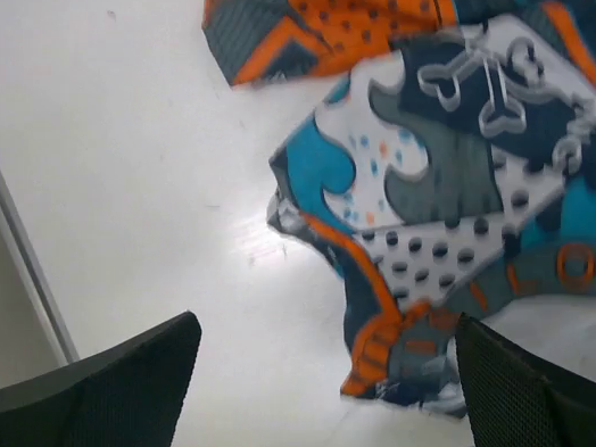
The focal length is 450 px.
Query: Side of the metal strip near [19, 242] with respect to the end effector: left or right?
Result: Left
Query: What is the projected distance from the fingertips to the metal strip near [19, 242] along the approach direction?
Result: About 18.8 cm
